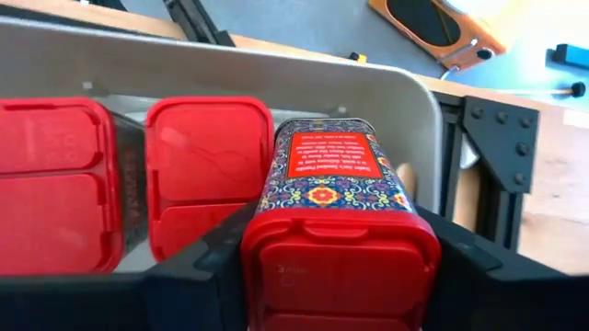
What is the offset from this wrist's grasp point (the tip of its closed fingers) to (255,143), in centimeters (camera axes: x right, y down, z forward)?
(-2.4, -2.7, 0.0)

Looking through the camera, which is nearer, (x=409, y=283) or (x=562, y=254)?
(x=409, y=283)

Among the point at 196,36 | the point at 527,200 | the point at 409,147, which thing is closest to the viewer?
the point at 409,147

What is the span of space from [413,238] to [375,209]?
10 millimetres

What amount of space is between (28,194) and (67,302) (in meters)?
0.086

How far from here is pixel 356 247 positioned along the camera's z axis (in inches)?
2.54

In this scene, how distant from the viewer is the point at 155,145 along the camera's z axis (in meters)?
0.104

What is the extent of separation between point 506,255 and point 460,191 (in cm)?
17.4

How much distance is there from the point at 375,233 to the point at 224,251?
34 millimetres

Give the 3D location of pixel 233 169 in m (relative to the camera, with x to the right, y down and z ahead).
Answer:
(-0.022, 0.001, 0.109)

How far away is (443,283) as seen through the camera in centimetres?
7.1

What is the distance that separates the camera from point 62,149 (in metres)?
0.100

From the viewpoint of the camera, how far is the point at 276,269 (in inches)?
2.61

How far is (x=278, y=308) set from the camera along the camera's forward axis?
0.070 meters

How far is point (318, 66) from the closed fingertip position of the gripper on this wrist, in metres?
0.061

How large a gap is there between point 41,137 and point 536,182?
0.308 meters

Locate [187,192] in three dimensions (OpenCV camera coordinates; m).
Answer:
(-0.038, 0.009, 0.106)

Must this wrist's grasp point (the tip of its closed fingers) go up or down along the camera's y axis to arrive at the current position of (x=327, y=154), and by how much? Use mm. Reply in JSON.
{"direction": "up", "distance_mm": 23}

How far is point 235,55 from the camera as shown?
120 millimetres

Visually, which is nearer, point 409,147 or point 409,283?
point 409,283

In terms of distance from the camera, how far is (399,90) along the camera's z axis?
0.419 ft

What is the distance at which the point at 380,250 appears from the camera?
65mm

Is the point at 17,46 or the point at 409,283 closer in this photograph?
the point at 409,283

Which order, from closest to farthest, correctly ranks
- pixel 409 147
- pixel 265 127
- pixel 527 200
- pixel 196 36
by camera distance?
pixel 265 127 → pixel 409 147 → pixel 196 36 → pixel 527 200

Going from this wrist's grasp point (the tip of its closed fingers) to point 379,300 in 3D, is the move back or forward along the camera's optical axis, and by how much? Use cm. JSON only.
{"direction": "back", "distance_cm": 4.0}

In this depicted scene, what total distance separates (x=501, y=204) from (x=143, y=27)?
10.44 inches

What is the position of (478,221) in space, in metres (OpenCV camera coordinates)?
(0.138, 0.040, 0.223)
